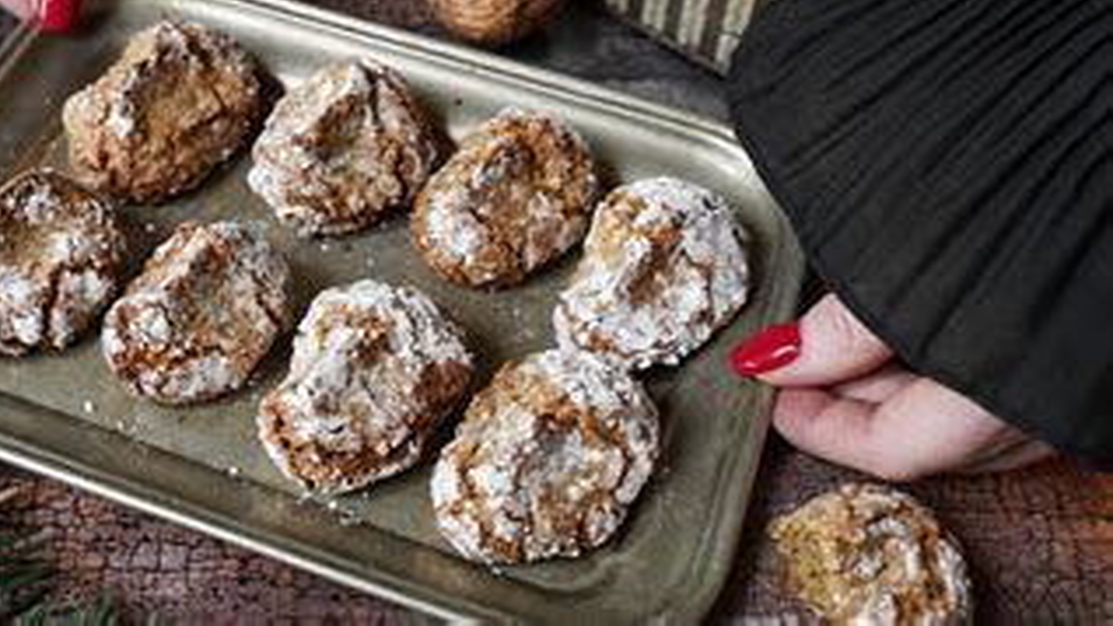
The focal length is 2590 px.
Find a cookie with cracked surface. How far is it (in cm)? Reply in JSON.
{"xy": [547, 459], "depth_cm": 62.5}
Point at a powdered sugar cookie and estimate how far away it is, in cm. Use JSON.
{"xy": [19, 271], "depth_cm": 66.6}
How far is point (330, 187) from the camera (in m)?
0.684
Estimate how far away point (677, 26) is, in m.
0.753
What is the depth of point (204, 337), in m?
0.653
